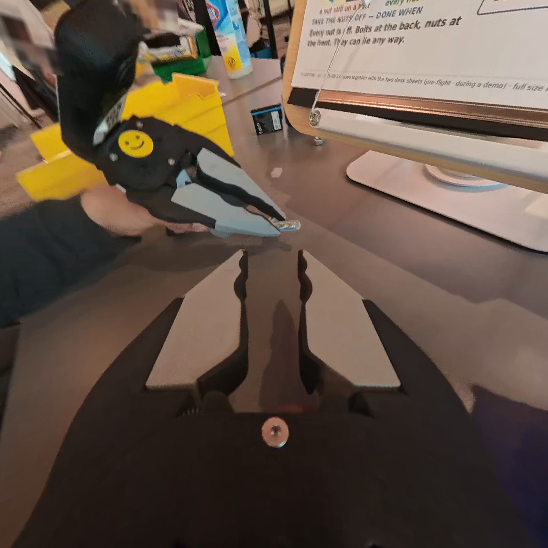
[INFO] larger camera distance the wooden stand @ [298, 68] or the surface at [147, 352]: the wooden stand @ [298, 68]
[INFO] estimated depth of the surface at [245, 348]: 7.6 centimeters
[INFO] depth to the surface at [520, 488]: 11.2 centimeters
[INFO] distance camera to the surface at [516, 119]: 12.7 centimeters
